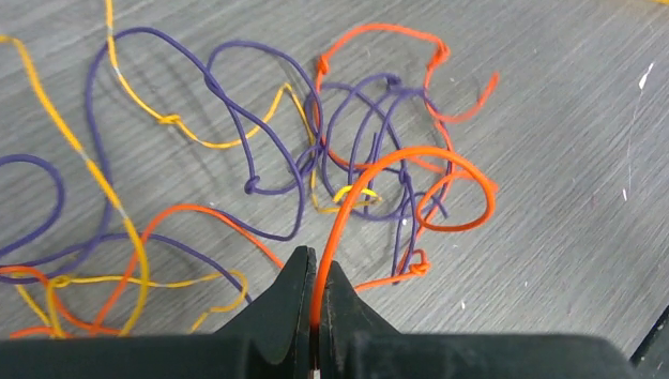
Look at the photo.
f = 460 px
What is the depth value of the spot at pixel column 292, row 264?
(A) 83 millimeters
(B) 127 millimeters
(B)
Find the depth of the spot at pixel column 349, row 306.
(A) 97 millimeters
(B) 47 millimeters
(A)
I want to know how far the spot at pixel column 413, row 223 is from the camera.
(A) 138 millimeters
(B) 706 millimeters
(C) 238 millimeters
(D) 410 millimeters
(C)
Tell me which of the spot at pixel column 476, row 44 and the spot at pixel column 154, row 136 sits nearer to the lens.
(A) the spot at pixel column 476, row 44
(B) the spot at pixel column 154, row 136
(B)
